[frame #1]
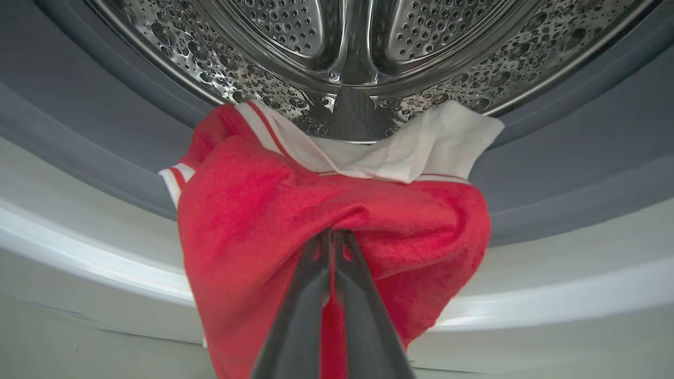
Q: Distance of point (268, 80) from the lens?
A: approx. 37.4 cm
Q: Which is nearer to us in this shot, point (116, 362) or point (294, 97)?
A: point (116, 362)
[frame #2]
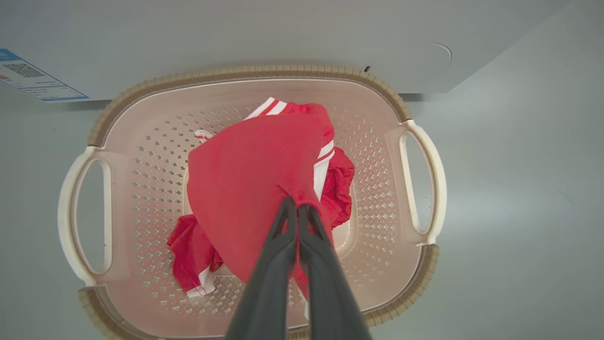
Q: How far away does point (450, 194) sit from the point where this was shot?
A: approx. 42.1 cm
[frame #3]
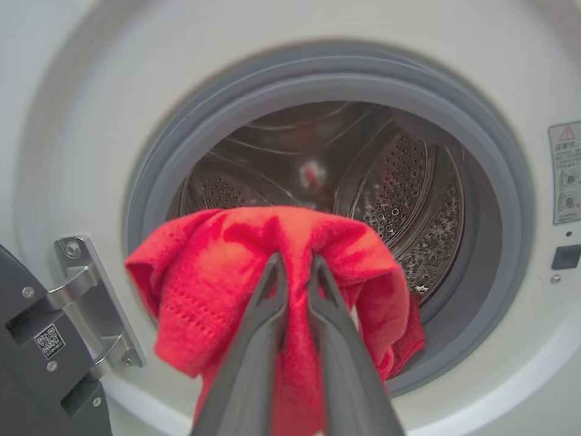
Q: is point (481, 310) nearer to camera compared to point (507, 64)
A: no
